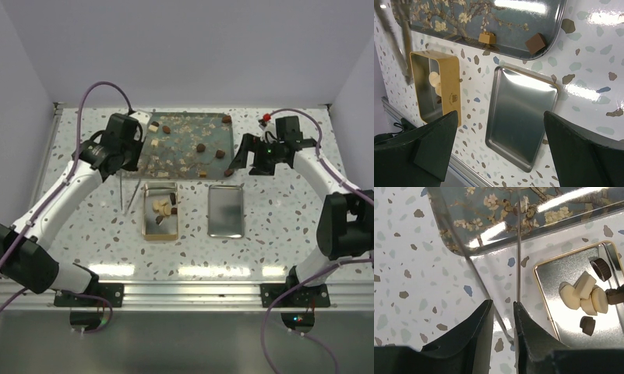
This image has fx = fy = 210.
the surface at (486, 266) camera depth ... 14.0 in.
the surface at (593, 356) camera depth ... 1.3 in.
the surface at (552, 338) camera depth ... 3.2 in.
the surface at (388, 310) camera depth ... 16.0 in.
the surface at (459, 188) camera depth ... 13.4 in.
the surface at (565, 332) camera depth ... 13.4 in.
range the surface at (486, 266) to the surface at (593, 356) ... 12.9 in.
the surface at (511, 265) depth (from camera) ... 13.6 in.
